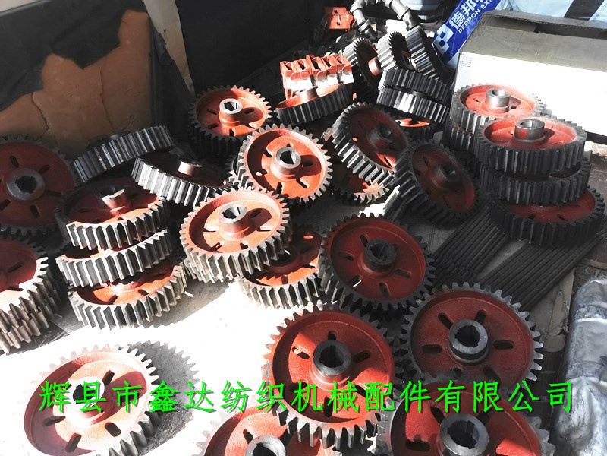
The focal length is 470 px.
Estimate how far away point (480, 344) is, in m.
0.77
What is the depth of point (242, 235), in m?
0.95
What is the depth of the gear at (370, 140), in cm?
118.9
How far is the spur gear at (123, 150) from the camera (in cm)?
115.8
